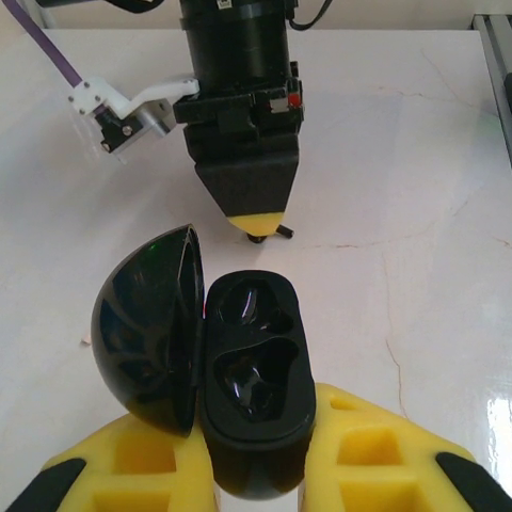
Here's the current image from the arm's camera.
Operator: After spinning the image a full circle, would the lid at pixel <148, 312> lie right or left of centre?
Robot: left
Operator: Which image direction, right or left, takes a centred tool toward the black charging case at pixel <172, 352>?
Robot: left
